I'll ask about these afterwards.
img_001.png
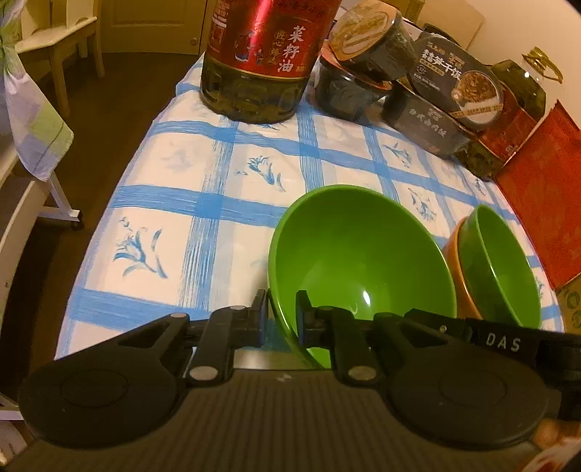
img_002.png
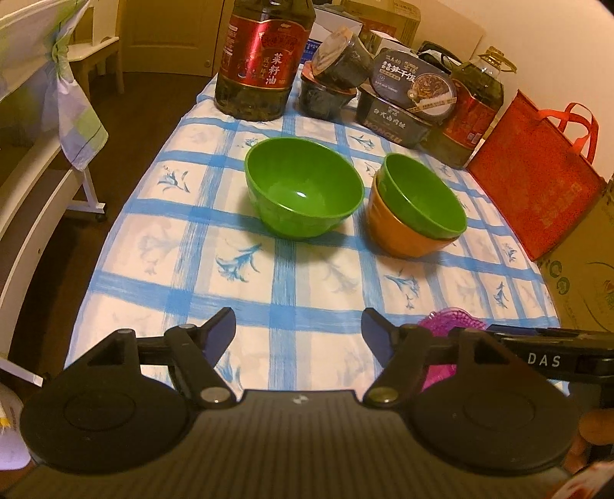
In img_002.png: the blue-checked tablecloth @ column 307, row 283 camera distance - 32.9 centimetres
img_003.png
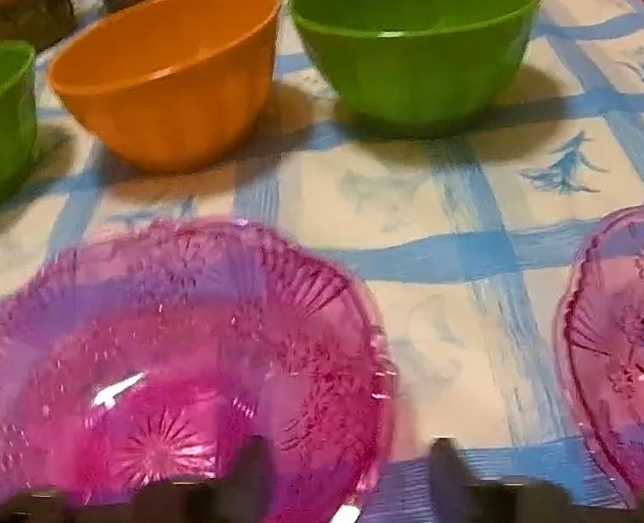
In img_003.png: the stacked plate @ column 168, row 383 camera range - 26.0 centimetres
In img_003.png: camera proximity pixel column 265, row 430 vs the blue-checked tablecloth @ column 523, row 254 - Pixel column 265, row 430
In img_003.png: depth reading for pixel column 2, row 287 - 33.1 centimetres
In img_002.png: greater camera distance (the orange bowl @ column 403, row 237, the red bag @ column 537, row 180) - The red bag
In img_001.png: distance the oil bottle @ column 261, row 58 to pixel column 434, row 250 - 27.6 centimetres
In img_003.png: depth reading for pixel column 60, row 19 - 64.1 centimetres
